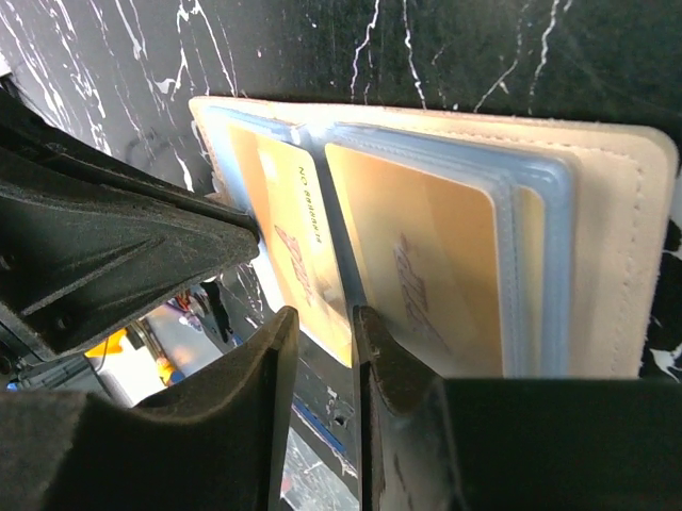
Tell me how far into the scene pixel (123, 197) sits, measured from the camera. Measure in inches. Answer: 5.8 inches.
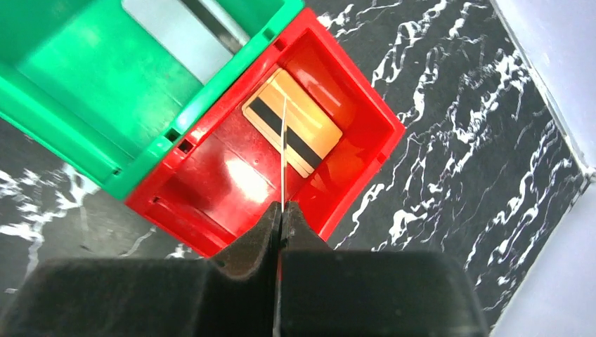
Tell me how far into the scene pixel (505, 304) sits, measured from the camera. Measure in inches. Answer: 16.8 inches.
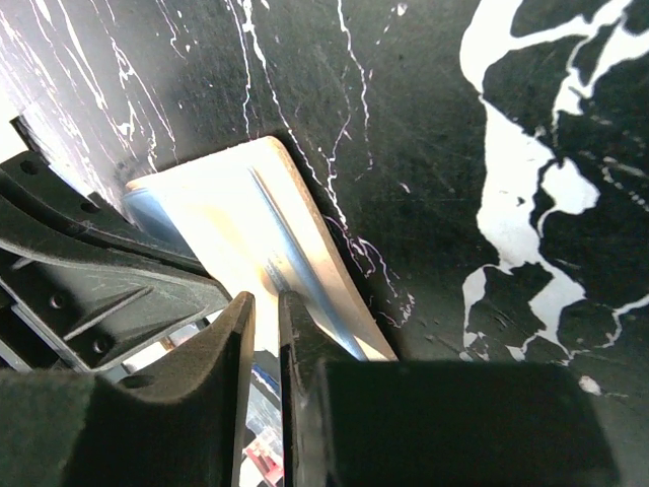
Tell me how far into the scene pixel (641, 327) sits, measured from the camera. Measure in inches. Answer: 2.8 inches.
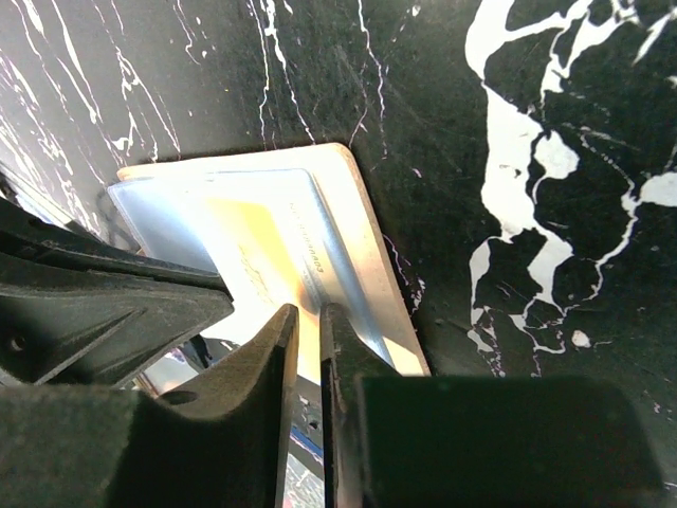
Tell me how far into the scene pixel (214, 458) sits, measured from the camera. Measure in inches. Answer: 2.1 inches.
